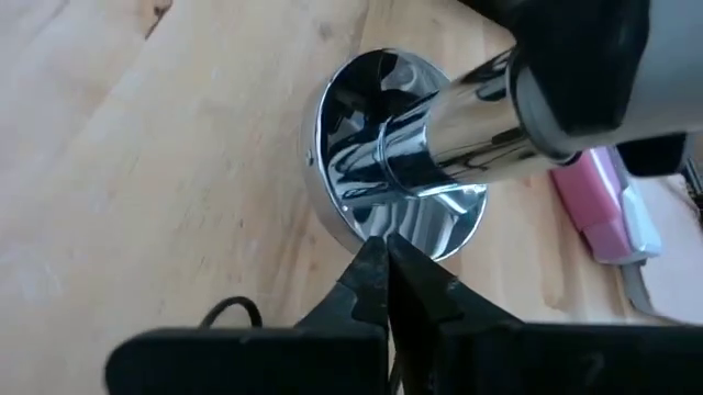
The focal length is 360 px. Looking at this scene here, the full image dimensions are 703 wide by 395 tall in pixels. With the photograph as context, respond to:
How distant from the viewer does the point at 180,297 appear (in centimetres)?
16.5

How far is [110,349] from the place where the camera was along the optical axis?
0.15 meters

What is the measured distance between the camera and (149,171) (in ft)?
0.60

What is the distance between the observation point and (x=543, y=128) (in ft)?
0.36

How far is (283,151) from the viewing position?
22.0cm

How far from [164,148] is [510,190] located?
25.1 centimetres

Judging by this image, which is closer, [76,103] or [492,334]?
[492,334]

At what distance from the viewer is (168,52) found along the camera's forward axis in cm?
21.8

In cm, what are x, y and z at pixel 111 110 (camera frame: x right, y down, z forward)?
(-12.7, -4.7, 18.9)

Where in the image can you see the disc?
(363, 154)

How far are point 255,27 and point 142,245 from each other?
0.17 m

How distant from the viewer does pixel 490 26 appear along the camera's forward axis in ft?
1.28

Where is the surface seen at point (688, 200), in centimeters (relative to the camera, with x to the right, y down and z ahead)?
(35.9, 0.3, 37.6)

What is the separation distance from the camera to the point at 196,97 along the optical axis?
21.3 cm

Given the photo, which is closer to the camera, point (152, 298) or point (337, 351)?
point (337, 351)

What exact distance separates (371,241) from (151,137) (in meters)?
0.15

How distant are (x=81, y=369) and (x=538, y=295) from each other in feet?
0.88

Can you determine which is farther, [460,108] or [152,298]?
[152,298]
